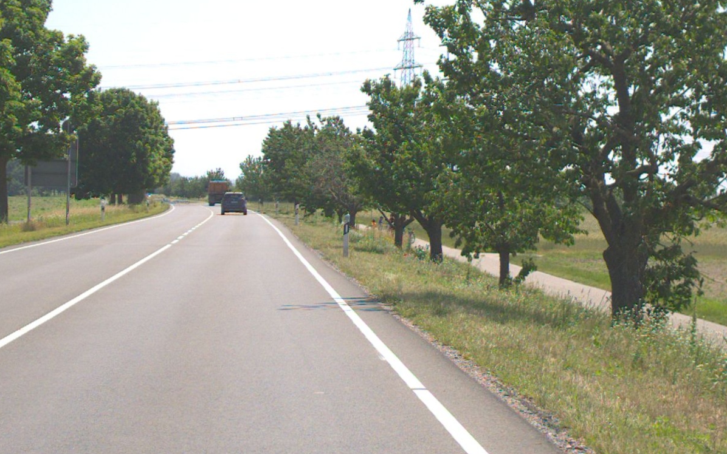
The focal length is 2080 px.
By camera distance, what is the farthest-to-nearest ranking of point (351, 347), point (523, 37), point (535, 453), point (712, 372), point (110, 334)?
1. point (523, 37)
2. point (110, 334)
3. point (351, 347)
4. point (712, 372)
5. point (535, 453)

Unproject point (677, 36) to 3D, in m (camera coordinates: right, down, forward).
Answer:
(4.13, -2.50, 27.58)

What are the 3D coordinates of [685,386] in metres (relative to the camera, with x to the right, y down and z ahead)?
(2.84, 1.39, 18.48)

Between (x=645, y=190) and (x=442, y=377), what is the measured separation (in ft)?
40.7

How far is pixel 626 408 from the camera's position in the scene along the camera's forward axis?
14975 mm

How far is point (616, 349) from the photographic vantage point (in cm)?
2241

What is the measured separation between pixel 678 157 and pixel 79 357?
601 inches

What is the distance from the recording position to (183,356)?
19.2 metres

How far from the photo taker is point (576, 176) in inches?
1108

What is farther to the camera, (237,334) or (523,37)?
(523,37)

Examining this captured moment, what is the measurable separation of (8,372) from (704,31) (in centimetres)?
1445

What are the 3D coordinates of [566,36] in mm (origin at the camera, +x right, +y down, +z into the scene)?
(2581, -2414, 26617)

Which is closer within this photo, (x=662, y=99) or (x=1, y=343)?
(x=1, y=343)

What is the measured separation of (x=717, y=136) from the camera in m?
31.0

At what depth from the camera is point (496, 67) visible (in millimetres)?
31773

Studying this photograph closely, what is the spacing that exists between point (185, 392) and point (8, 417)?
203 cm

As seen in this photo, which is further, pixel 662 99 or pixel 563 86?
pixel 563 86

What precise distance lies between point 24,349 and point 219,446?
758 centimetres

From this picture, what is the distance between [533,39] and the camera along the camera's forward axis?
1207 inches

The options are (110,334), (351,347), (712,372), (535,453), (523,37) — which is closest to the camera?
(535,453)

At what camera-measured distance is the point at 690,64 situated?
2808 cm

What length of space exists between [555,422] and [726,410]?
212cm

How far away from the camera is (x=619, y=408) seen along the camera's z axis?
1457cm
